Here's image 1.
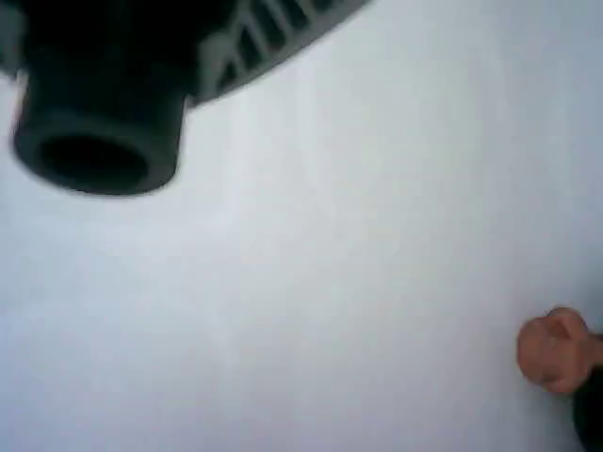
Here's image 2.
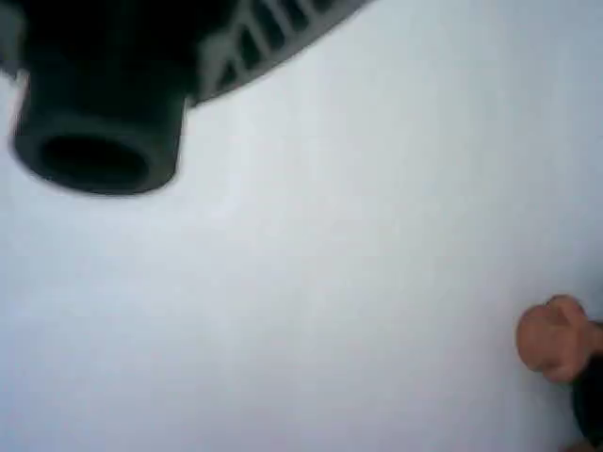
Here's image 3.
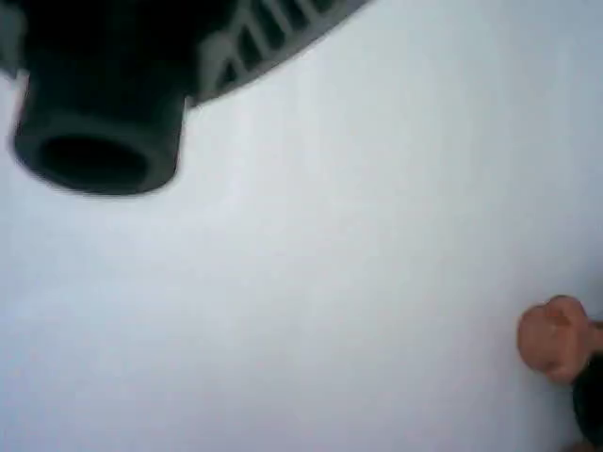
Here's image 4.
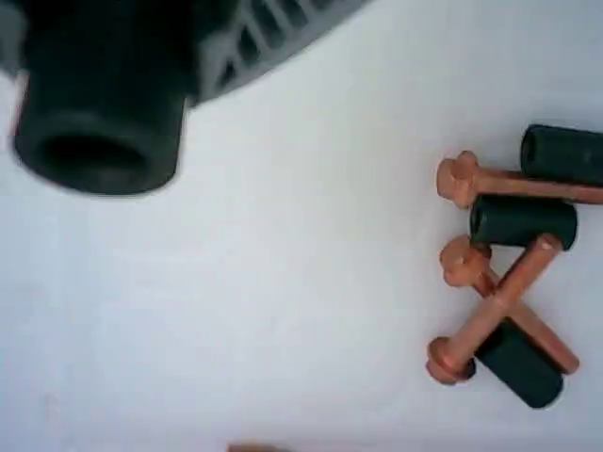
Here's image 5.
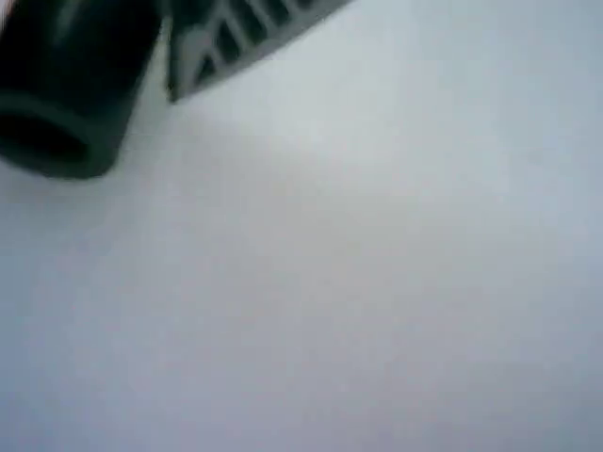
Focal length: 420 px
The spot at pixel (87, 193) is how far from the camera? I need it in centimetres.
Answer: 14.3
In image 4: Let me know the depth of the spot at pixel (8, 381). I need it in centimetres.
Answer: 27.1
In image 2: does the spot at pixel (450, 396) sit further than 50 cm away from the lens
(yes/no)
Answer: no
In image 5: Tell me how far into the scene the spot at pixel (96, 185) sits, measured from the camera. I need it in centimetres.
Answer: 14.2
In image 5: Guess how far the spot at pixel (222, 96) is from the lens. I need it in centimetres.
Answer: 13.1
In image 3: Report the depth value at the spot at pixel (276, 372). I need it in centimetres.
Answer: 24.0
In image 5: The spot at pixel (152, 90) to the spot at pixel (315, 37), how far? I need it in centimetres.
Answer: 5.2
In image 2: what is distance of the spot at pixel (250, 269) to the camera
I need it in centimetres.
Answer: 23.6
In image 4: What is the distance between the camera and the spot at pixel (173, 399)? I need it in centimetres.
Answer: 27.5
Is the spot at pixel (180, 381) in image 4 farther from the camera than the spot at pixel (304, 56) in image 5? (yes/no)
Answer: yes
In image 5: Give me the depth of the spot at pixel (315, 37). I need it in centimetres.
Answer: 12.4
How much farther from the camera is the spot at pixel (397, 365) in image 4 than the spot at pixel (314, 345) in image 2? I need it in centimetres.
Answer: 4.1
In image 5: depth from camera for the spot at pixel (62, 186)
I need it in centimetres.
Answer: 14.2
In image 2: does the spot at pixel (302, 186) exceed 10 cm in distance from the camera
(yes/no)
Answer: yes
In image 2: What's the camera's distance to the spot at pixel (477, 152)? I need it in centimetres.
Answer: 23.3
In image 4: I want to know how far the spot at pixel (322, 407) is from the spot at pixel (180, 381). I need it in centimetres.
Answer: 9.4
